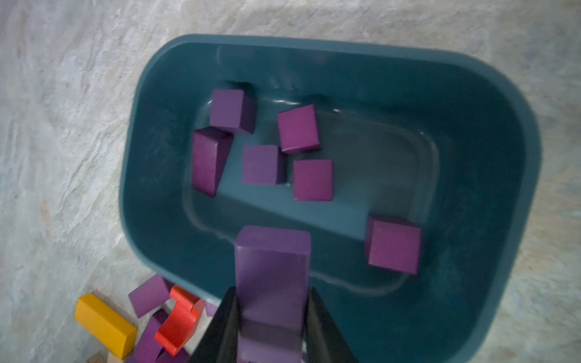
The distance from the camera to point (405, 115) exceeds that to point (439, 336) by 33 mm.
The distance from the camera to point (44, 298) exceeds that to point (273, 132) by 97 mm.
The distance from the camera to point (291, 116) exceeds that to point (485, 96) by 52 mm.
The distance between the lens and point (501, 143) is 97 mm.
The segment joining point (44, 298) and point (405, 115) has a length of 457 mm.
